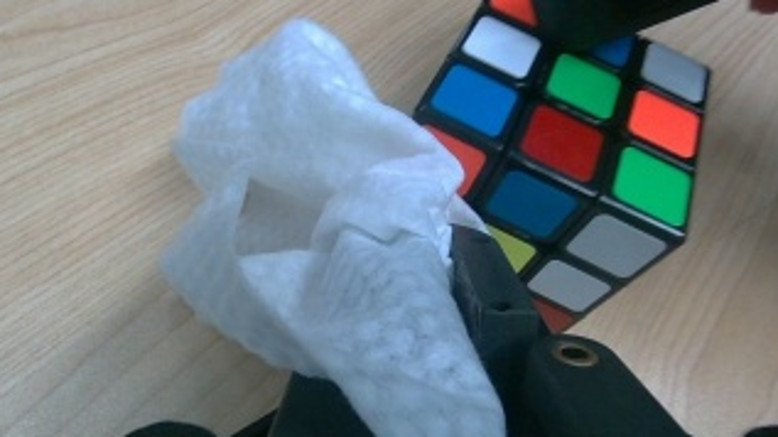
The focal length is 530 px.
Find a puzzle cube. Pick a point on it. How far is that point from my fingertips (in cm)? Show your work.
Where the fingertips would meet: at (426, 283), depth ≈ 11.2 cm
Puzzle cube: at (568, 128), depth ≈ 10.4 cm
Forward = object depth - fingertip depth = 10.4 - 11.2 = -0.8 cm
Right of the fingertips ≈ 2.7 cm
Down from the fingertips ≈ -3.1 cm
Total distance = √(forward² + right² + down²) = √((-0.8)² + 2.7² + (-3.1)²) = 4.2 cm
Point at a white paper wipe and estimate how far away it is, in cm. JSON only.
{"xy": [308, 261], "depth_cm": 7.5}
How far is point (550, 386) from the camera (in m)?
0.065
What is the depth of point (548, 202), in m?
0.102
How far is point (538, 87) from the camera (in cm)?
10.9
